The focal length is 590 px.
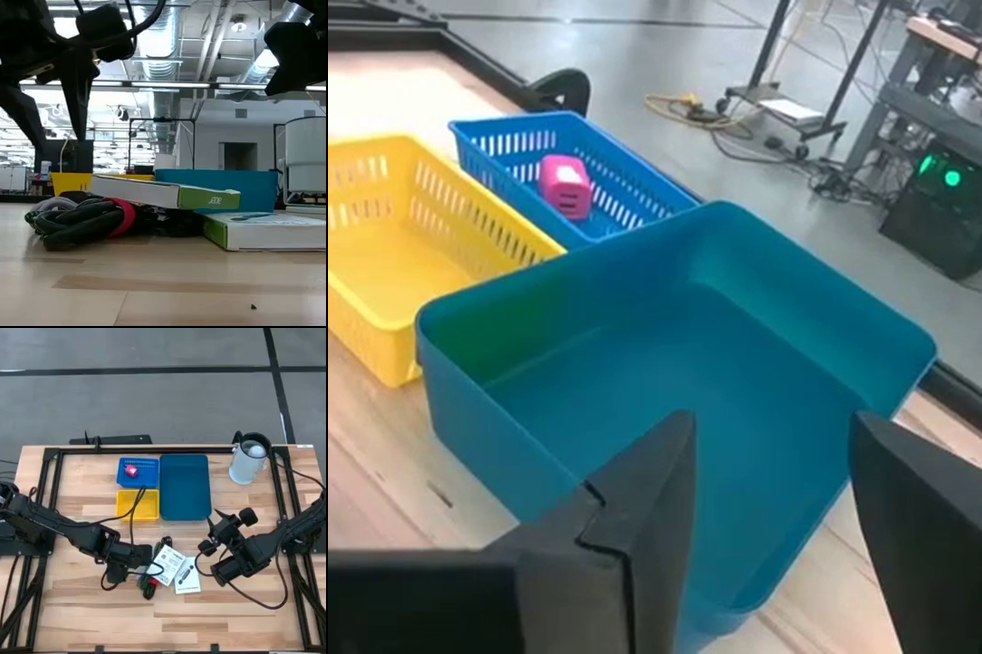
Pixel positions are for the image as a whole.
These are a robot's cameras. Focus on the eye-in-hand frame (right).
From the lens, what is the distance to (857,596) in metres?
0.288

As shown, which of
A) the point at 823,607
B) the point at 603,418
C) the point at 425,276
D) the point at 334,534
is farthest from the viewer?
the point at 425,276

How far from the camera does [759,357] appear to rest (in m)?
0.411

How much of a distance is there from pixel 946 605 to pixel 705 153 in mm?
2945

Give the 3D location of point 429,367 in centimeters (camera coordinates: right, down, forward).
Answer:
(-9.4, 1.7, 26.0)

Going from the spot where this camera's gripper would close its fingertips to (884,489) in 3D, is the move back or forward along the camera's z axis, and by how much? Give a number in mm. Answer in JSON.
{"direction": "back", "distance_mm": 22}

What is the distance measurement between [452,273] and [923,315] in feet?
7.421

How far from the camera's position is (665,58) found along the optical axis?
12.123 feet

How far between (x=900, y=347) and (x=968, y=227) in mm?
2525

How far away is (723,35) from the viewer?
4.263 m

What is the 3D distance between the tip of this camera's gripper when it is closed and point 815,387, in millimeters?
309

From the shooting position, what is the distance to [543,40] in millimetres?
3356

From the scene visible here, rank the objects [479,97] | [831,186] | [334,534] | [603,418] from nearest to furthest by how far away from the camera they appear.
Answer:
[334,534], [603,418], [479,97], [831,186]

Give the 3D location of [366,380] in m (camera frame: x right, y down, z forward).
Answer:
(-0.144, 0.027, 0.314)

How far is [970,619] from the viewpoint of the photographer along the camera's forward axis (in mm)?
62

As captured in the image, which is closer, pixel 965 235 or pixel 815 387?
pixel 815 387

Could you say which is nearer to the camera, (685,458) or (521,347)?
(685,458)

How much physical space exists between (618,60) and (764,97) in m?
0.882

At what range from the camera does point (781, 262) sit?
0.418 m

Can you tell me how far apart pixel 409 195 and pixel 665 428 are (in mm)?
362

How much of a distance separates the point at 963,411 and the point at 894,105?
2.679 meters

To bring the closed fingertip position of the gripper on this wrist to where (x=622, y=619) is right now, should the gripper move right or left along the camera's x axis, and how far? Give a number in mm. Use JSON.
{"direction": "left", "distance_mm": 26}

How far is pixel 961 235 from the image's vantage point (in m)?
2.550

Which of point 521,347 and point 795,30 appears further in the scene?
point 795,30

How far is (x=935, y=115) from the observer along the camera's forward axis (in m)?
2.547

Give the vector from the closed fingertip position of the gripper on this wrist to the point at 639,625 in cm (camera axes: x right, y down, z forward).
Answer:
(-2.4, 1.4, -4.2)

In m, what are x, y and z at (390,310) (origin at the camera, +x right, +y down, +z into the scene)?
(-0.148, -0.010, 0.353)
